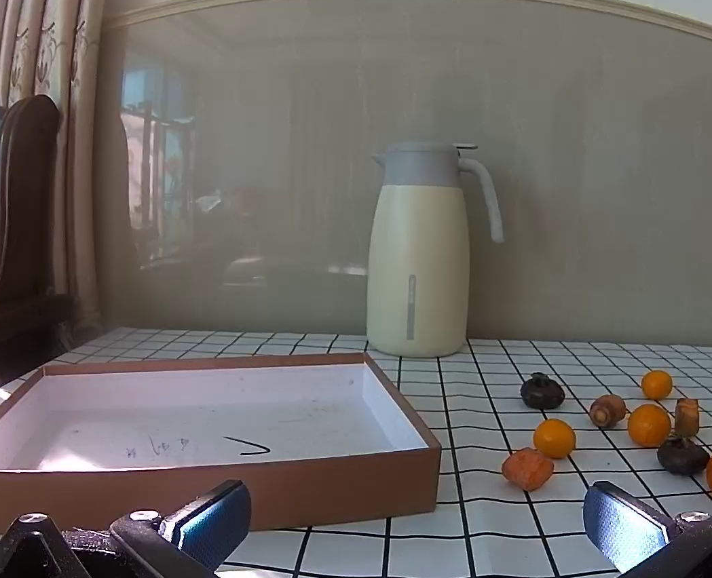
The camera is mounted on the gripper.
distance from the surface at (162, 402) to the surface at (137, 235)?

44.2 cm

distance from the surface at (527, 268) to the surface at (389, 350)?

25.8 cm

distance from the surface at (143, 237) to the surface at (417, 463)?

67.5 cm

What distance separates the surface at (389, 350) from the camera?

63.7 cm

